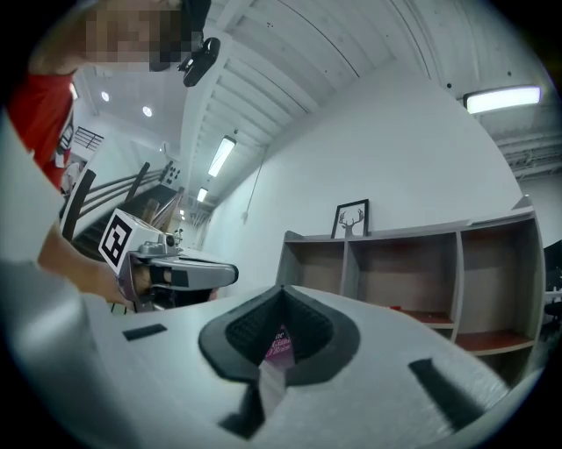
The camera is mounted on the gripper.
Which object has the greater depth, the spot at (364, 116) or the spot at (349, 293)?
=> the spot at (364, 116)
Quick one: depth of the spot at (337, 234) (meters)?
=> 0.524 m
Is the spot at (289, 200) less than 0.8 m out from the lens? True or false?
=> false
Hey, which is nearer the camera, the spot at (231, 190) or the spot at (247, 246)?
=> the spot at (247, 246)
